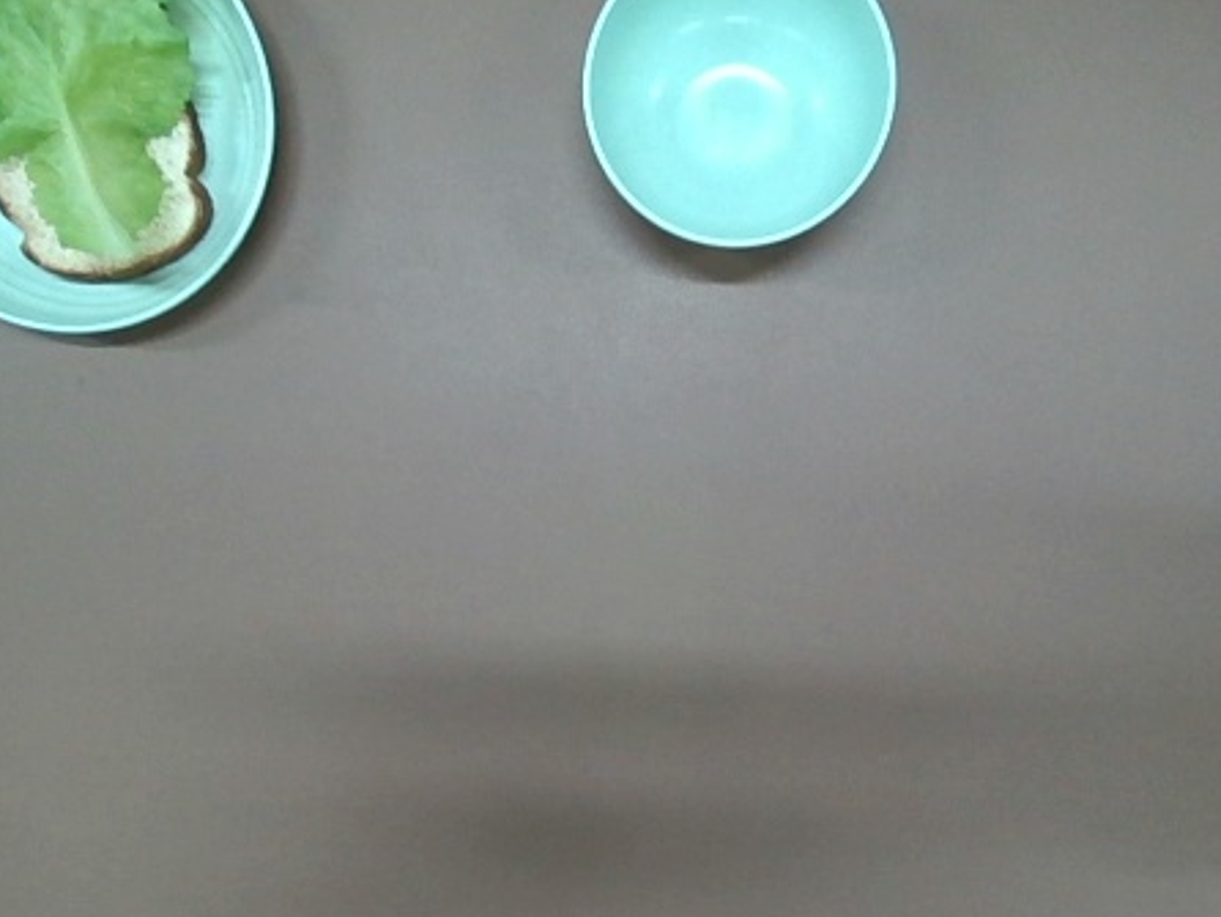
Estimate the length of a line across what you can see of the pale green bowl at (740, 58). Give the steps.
Real size ≈ 13.5 cm
Edges: (584, 84), (896, 84)
Size in pixels = 896 − 584 = 312 px
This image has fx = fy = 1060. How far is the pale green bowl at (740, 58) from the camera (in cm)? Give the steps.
Depth = focal length × real size / size in pixels = 1060 × 13.5 / 312 = 45.9 cm
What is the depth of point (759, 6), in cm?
47.9
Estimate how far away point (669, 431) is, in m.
0.53
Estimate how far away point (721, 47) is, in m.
0.49
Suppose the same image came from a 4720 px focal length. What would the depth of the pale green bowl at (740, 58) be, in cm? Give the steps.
Depth = focal length × real size / size in pixels = 4720 × 13.5 / 312 = 204.2 cm
